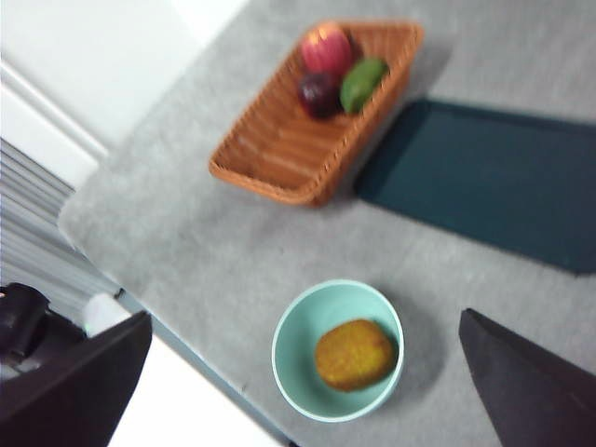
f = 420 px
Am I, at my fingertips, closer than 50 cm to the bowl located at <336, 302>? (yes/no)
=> Yes
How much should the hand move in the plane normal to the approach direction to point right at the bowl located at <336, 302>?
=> Right by 2.9 cm; down by 14.2 cm
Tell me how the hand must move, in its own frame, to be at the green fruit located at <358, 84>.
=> Right by 6.5 cm; up by 4.3 cm; forward by 43.7 cm
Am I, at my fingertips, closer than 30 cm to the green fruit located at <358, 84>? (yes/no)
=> No
